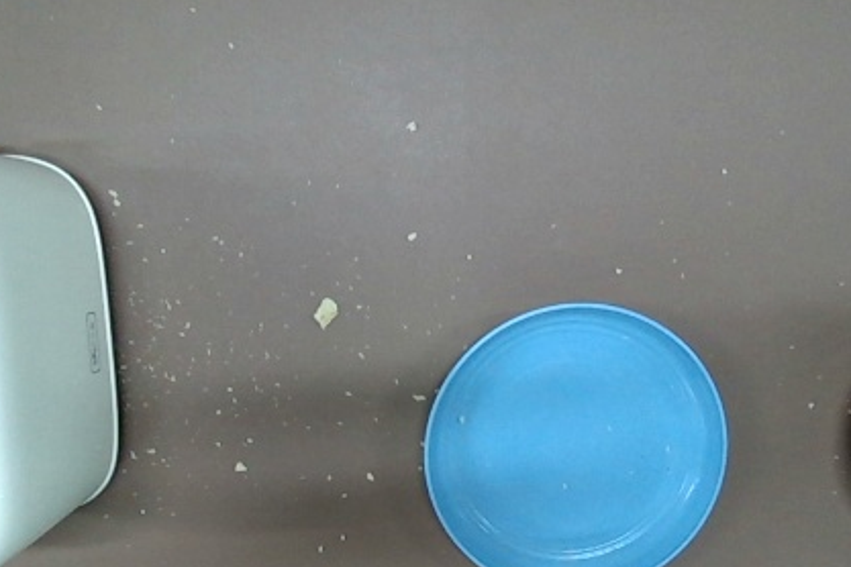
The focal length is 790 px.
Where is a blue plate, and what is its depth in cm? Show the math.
Pixel: (574, 449)
Endpoints: (425, 449), (725, 449)
Apparent size = 725 − 425 = 300 px
Actual size ≈ 19.7 cm
Distance = focal length × actual size / apparent size = 790 × 19.7 / 300 = 51.9 cm
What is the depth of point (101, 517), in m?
0.548
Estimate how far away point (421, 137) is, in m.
0.506
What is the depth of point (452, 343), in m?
0.528
